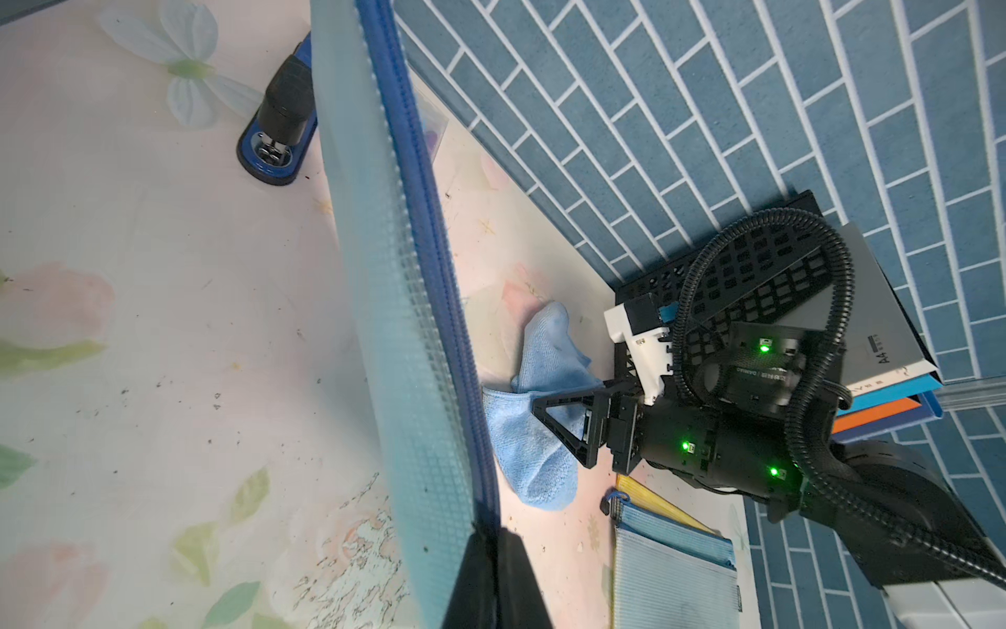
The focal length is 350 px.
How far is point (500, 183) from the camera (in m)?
0.490
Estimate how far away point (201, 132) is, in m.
0.257
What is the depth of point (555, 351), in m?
0.421
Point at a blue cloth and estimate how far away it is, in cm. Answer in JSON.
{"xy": [539, 464], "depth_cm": 35.2}
